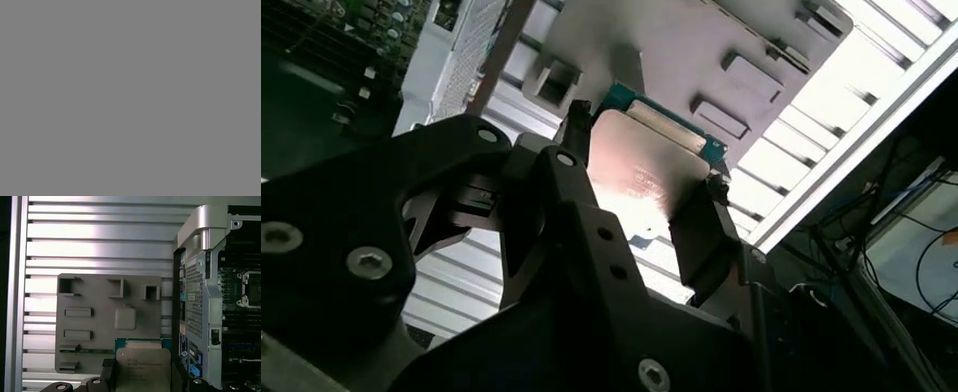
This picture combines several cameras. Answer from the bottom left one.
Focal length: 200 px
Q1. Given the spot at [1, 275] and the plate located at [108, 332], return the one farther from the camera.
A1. The spot at [1, 275] is farther.

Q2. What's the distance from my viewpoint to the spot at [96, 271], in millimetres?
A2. Around 416 mm.

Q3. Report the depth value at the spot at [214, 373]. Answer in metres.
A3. Roughly 0.242 m from the viewpoint.

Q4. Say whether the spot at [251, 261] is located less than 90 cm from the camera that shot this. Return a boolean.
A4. True

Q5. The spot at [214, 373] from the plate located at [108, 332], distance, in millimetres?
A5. Roughly 225 mm.

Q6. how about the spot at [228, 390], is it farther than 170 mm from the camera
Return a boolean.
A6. False

